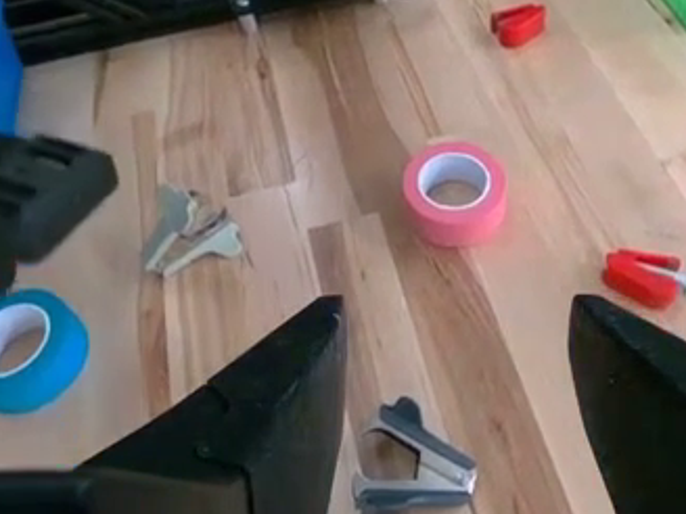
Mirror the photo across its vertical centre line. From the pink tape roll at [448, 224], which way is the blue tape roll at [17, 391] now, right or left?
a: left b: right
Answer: b
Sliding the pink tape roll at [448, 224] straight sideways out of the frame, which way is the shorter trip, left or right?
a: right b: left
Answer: a
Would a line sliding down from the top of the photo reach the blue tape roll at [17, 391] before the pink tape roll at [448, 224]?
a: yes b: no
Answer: b
